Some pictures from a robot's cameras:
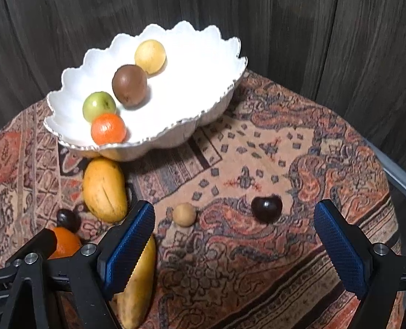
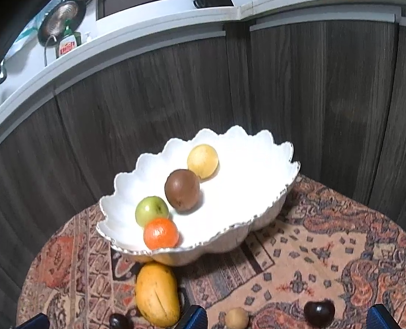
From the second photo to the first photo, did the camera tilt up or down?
down
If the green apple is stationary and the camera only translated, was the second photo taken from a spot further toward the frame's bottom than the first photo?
no
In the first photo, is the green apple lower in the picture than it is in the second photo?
no
